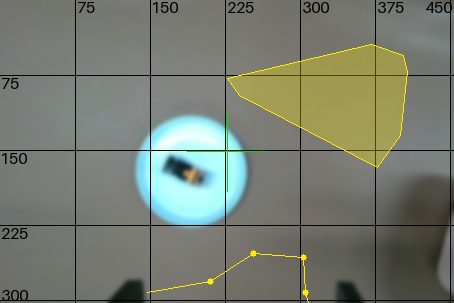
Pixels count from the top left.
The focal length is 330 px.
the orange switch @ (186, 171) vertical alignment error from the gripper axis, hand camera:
37 mm up
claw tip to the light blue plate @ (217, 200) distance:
408 mm
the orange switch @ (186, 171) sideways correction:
110 mm left
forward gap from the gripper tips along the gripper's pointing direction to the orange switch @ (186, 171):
369 mm
